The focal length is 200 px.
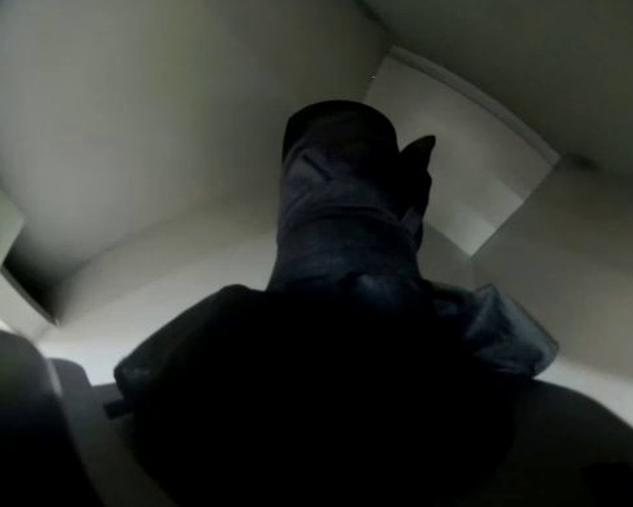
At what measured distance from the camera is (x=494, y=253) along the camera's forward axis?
206 millimetres

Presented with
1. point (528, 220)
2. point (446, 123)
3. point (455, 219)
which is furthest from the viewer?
point (455, 219)

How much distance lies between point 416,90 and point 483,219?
22.0 centimetres

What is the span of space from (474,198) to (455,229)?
0.196 ft

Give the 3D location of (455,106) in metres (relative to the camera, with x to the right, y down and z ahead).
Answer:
(0.181, -0.204, 0.188)

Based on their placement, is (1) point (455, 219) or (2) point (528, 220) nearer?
(2) point (528, 220)

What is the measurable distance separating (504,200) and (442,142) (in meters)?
0.13

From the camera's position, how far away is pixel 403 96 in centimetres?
22.3

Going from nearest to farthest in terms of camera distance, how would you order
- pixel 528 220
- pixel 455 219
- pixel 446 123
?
pixel 528 220
pixel 446 123
pixel 455 219

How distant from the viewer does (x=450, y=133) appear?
0.21m

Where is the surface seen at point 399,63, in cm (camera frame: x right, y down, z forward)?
(10.7, -27.7, 20.2)

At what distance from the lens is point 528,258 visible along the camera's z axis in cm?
13.7

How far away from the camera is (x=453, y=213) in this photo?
26.1cm

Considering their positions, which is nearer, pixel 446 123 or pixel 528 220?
pixel 528 220

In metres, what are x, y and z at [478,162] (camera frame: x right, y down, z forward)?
(0.222, -0.129, 0.205)

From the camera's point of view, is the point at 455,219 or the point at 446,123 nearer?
the point at 446,123

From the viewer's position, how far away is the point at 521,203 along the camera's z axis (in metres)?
0.19

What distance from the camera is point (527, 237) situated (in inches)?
6.00

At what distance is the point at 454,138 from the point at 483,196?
0.10m

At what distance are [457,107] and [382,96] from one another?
0.368ft

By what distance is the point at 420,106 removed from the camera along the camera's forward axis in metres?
0.22

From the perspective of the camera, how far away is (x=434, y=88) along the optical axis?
7.59 inches

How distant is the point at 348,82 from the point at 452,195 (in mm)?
220
